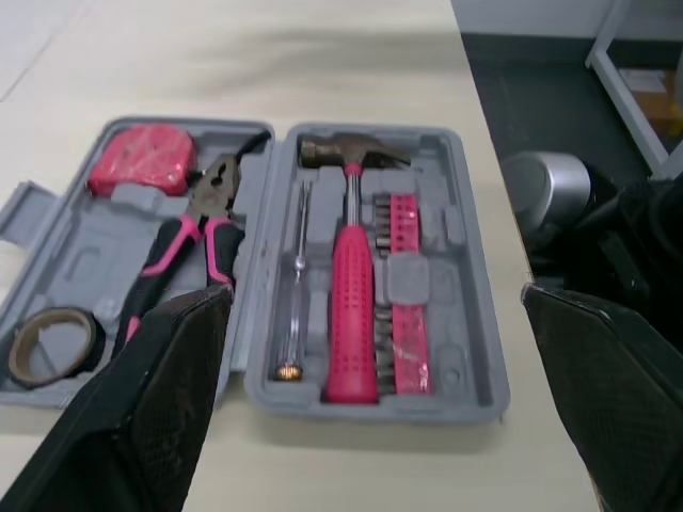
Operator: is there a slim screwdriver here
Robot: Yes.
